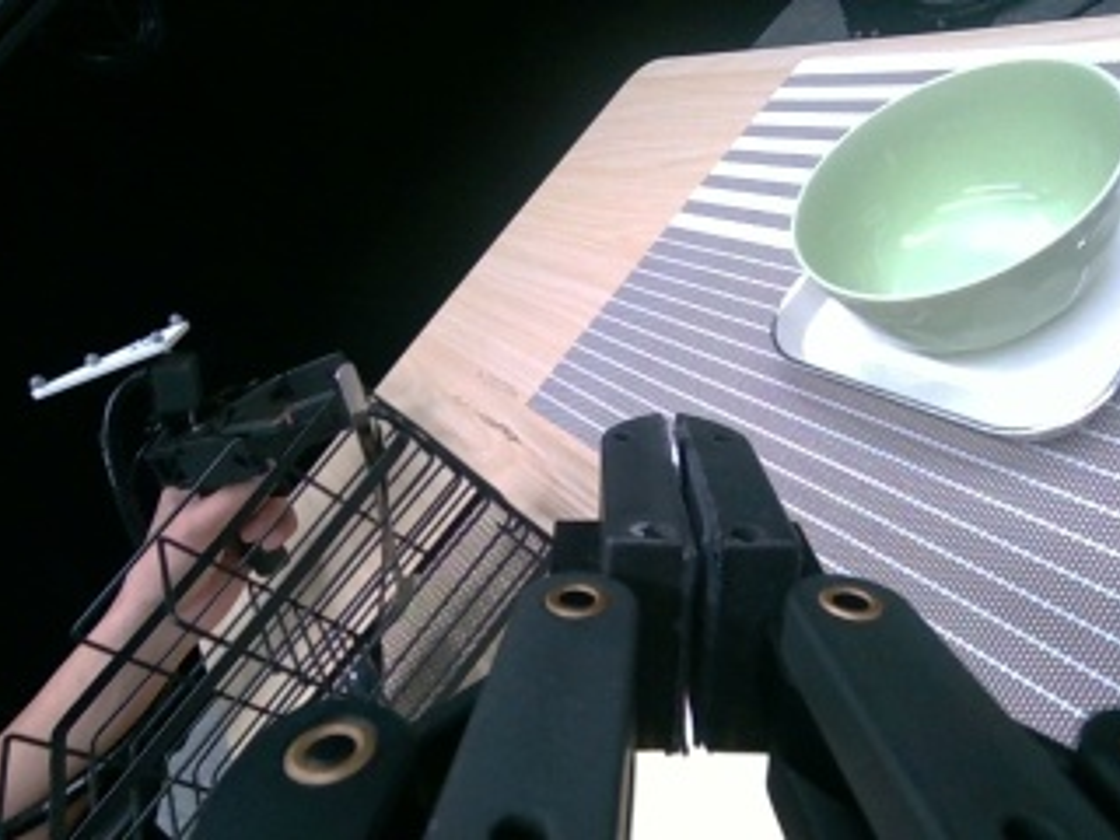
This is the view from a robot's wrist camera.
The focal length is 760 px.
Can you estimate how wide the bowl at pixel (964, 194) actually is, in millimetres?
120 millimetres
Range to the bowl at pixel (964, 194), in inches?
13.1 inches
